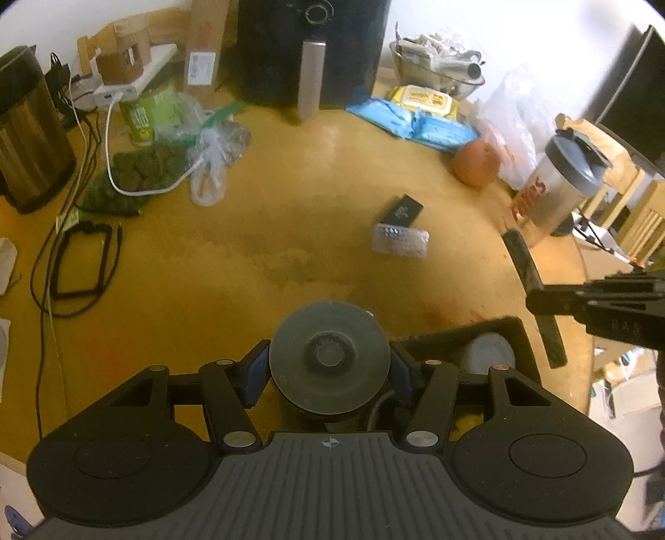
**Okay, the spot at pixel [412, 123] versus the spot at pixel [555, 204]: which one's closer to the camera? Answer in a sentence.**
The closer one is the spot at pixel [555, 204].

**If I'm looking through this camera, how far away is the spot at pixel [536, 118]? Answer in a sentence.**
That's 441 mm.

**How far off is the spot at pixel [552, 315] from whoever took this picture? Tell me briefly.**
Depth: 183 mm.

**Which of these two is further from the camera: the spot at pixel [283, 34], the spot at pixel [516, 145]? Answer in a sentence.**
The spot at pixel [516, 145] is deeper.

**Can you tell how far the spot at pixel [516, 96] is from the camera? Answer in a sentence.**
I'd say 396 mm.

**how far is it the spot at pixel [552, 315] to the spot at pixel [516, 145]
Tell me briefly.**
Looks like 364 mm.

